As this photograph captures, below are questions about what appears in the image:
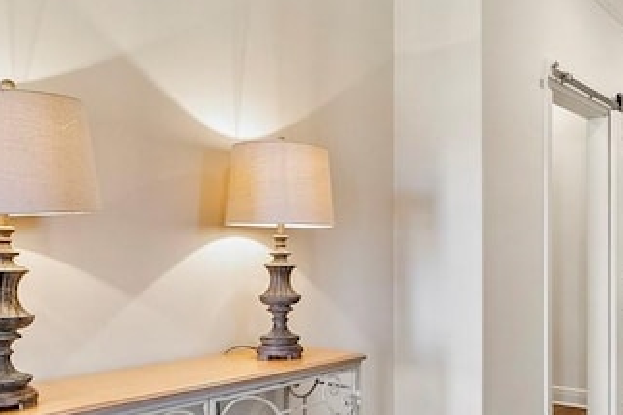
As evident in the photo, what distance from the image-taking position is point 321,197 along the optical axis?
2167 mm

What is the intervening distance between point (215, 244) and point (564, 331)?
3.37 meters

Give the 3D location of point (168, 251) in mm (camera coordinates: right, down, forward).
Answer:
(-424, 139, 2160)

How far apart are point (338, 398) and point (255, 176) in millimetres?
975

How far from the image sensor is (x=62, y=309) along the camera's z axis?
191 centimetres

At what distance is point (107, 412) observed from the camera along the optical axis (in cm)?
160

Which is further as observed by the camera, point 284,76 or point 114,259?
point 284,76

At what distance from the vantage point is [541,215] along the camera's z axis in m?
3.11

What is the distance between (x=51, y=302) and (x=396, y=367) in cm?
152

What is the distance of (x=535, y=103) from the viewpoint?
309cm

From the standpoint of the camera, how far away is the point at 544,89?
3158 millimetres

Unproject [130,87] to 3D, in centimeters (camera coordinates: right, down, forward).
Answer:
(-51, -35, 210)

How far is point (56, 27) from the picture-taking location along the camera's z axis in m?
1.95

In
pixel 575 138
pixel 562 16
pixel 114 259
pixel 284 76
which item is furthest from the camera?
pixel 575 138

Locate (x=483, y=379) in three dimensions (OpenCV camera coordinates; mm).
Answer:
(695, 696, 2637)

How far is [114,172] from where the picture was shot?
2047 millimetres

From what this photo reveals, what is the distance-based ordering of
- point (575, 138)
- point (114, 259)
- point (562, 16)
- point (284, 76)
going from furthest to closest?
1. point (575, 138)
2. point (562, 16)
3. point (284, 76)
4. point (114, 259)

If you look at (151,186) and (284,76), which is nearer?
(151,186)

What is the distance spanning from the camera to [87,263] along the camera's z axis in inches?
77.4

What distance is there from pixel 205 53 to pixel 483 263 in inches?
51.4

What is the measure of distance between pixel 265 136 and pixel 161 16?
0.53 m

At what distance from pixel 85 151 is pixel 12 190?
0.65ft

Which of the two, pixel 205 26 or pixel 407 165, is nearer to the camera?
pixel 205 26
